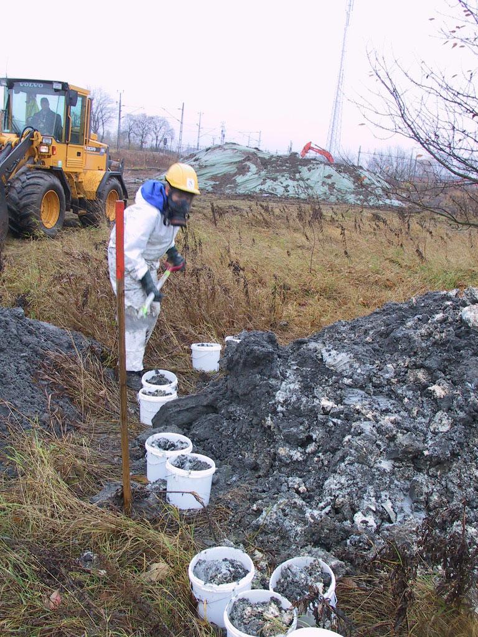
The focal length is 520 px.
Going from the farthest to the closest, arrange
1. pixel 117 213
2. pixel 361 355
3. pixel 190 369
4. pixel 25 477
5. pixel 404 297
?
pixel 404 297
pixel 190 369
pixel 361 355
pixel 25 477
pixel 117 213

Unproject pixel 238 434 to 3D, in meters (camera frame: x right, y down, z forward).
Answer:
(-0.01, 0.76, 3.42)

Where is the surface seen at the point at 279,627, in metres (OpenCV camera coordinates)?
(0.15, 1.17, 1.96)

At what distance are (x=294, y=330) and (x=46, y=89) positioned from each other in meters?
7.03

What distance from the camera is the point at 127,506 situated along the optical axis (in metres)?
2.71

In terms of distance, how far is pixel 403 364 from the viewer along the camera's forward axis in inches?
130

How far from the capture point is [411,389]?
3172 millimetres

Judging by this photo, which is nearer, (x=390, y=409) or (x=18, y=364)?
(x=390, y=409)

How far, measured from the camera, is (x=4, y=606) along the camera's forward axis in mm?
2164

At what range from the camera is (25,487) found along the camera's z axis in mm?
2840

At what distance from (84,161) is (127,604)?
983 centimetres

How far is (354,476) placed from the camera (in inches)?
108

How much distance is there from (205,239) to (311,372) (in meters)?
5.69

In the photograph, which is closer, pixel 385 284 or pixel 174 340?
pixel 174 340

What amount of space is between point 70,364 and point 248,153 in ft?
76.0

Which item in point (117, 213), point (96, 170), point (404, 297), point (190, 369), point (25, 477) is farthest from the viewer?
point (96, 170)

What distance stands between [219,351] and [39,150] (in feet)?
21.2

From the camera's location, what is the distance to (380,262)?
8.64 metres

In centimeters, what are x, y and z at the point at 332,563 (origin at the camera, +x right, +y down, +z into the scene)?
(43, 113, 238)

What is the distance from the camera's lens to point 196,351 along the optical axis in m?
4.85

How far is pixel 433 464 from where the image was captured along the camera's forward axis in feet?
9.07

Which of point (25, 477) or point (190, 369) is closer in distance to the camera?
point (25, 477)

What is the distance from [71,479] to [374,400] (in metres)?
1.87
